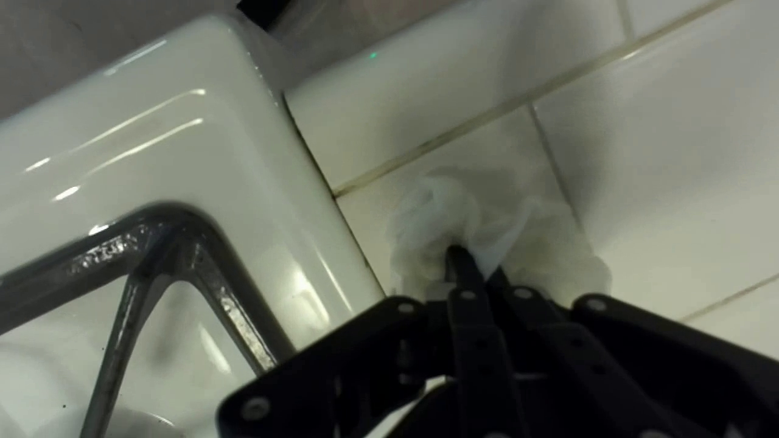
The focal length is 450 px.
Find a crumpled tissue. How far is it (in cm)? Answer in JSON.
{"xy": [434, 219], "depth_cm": 16.4}
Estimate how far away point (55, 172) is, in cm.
15.9
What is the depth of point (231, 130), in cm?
15.8
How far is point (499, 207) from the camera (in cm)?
17.0
